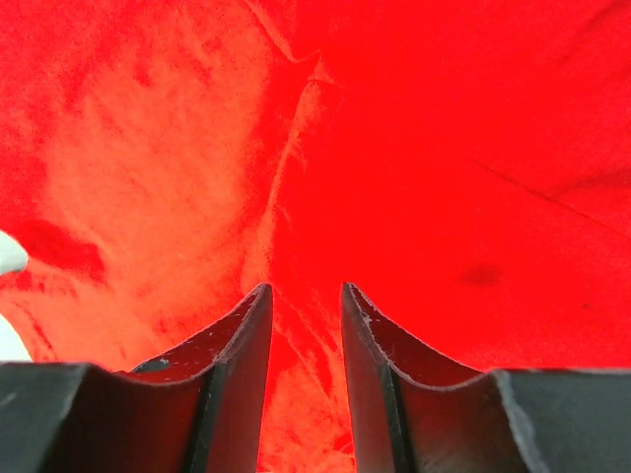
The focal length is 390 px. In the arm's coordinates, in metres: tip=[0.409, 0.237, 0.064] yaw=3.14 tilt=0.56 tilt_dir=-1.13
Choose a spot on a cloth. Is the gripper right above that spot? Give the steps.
Cloth: at (426, 152)
Going straight down, the gripper lands at: (327, 253)
Error right in the picture ≈ 0.040 m
Error up in the picture ≈ 0.050 m
Picture right, in the arm's axes = (cos(yaw), sin(yaw)) = (cos(3.14), sin(3.14)) = (-1.000, 0.002)
Picture up, in the arm's axes = (-sin(yaw), cos(yaw)) = (-0.002, -1.000)
Move = error right × picture right + error up × picture up = 0.040 × (-1.000, 0.002) + 0.050 × (-0.002, -1.000) = (-0.040, -0.050) m
Goal = tip + move = (0.409, 0.237) + (-0.040, -0.050) = (0.369, 0.187) m
Length of the move = √((-0.040)² + (-0.050)²) = 0.064 m
Lined up (within 0.02 m)? 0.064 ≥ 0.02, so no
